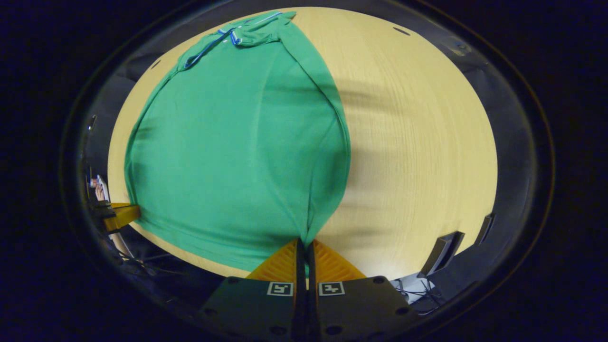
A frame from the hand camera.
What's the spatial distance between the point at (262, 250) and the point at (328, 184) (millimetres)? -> Estimated: 103 millimetres.
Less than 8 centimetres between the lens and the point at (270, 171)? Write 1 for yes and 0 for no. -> 0
